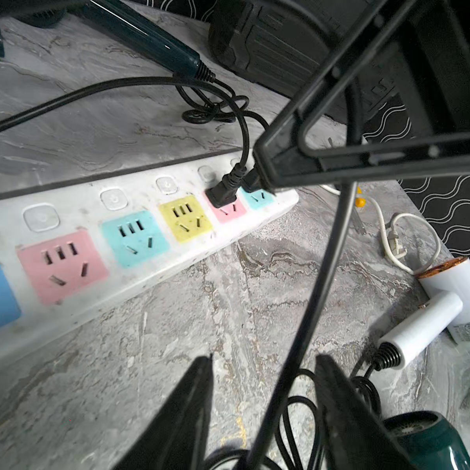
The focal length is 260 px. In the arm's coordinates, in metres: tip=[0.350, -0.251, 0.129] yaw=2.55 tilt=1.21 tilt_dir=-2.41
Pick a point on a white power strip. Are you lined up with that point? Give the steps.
White power strip: at (11, 270)
Spot straight below the gripper: (266, 370)
Offset right in the picture ≈ -0.103 m
Offset up in the picture ≈ 0.048 m
Picture right, in the arm's axes = (cos(yaw), sin(yaw)) = (cos(2.55), sin(2.55)) = (-0.830, 0.558)
Picture up, in the arm's axes = (-sin(yaw), cos(yaw)) = (-0.558, -0.830)
Move = offset right × picture right + offset up × picture up = -0.103 × (-0.830, 0.558) + 0.048 × (-0.558, -0.830) = (0.059, -0.097) m
Target = tip + move = (0.350, -0.251) + (0.059, -0.097) = (0.409, -0.348) m
Distance to move = √(0.059² + (-0.097)²) = 0.114 m
Lined up (within 0.02 m)? 0.114 ≥ 0.02, so no
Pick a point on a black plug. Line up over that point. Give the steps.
Black plug: at (220, 194)
Spot straight below the gripper: (266, 370)
Offset right in the picture ≈ 0.000 m
Offset up in the picture ≈ 0.138 m
Picture right, in the arm's axes = (cos(yaw), sin(yaw)) = (cos(2.55), sin(2.55)) = (-0.830, 0.558)
Picture up, in the arm's axes = (-sin(yaw), cos(yaw)) = (-0.558, -0.830)
Move = offset right × picture right + offset up × picture up = 0.000 × (-0.830, 0.558) + 0.138 × (-0.558, -0.830) = (-0.077, -0.115) m
Target = tip + move = (0.350, -0.251) + (-0.077, -0.115) = (0.273, -0.366) m
Distance to move = √((-0.077)² + (-0.115)²) = 0.138 m
Lined up to begin with (within 0.02 m)? 0.138 ≥ 0.02, so no
